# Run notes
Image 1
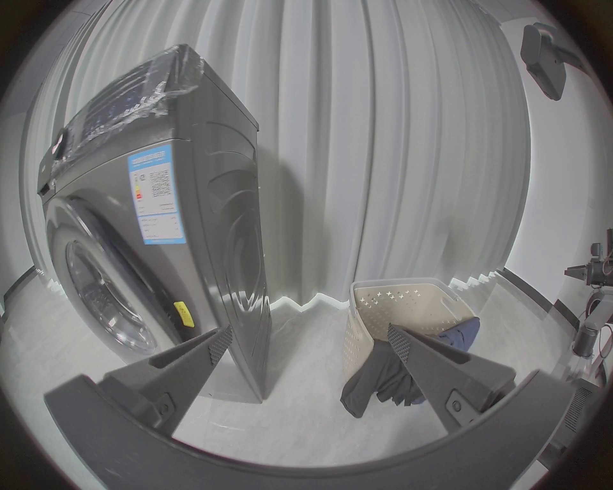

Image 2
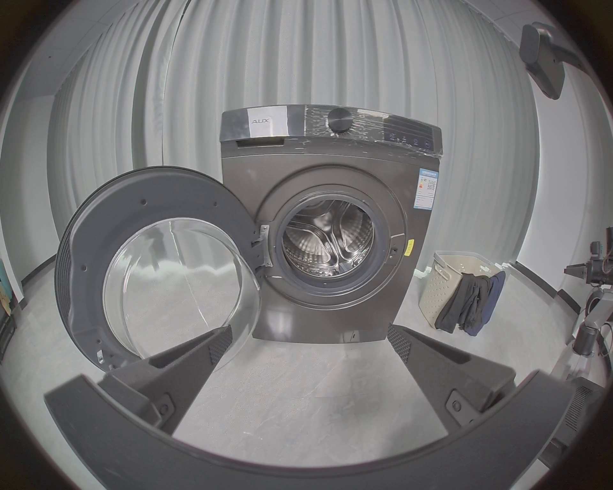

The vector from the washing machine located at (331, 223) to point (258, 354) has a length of 630 millimetres.
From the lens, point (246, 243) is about 382 millimetres away.
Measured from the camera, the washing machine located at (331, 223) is 690 millimetres away.
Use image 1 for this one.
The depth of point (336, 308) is 875 millimetres.
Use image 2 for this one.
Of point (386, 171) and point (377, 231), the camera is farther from point (377, 231).
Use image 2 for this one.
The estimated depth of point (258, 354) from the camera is 598 millimetres.
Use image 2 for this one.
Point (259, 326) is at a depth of 610 millimetres.
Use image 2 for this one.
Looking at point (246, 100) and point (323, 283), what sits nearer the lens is point (323, 283).
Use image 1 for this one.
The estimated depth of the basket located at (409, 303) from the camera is 565 millimetres.
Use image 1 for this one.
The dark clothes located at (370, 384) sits 293 millimetres from the camera.
